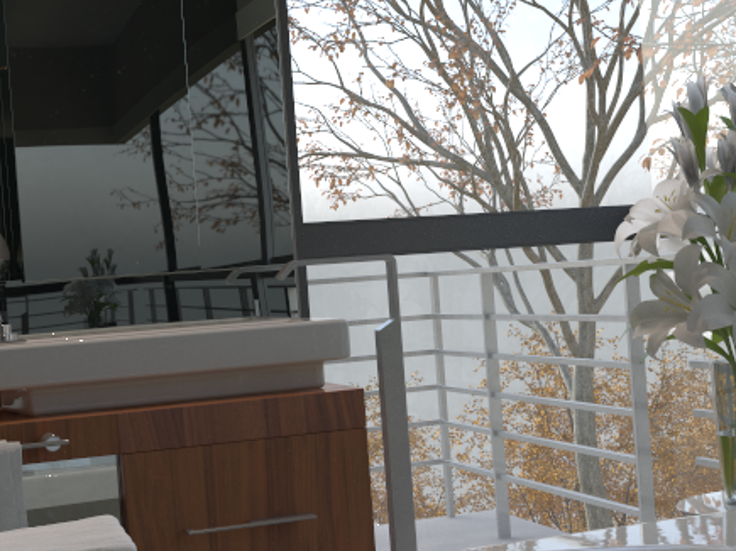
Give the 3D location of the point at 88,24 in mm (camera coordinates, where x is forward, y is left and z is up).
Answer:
(3465, 627, 567)

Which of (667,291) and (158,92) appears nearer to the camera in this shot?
(667,291)

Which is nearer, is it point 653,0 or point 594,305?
point 653,0

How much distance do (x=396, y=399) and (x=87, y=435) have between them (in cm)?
73

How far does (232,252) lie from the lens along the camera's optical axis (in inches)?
141

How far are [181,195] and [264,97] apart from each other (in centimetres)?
31

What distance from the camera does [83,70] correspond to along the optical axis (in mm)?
3459

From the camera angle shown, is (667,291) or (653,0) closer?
(667,291)

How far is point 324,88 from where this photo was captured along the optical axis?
620 centimetres

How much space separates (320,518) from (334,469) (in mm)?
105

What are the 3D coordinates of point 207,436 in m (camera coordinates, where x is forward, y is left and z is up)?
(3.07, 0.32, -0.33)

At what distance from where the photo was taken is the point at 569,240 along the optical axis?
12.7ft

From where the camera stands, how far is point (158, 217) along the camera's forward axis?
11.5 feet

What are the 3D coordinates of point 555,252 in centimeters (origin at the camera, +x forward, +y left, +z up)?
(2514, -317, 39)

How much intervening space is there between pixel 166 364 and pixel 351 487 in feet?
1.51

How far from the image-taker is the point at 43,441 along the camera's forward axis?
2.93m

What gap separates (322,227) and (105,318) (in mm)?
561

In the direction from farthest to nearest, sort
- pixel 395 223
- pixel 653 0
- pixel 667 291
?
pixel 653 0 > pixel 395 223 > pixel 667 291

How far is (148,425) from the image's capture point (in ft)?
9.95

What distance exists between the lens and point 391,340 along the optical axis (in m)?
3.39

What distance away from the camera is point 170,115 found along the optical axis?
3.51 metres

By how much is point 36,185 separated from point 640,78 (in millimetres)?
21750

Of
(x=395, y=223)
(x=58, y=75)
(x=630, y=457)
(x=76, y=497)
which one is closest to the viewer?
(x=76, y=497)
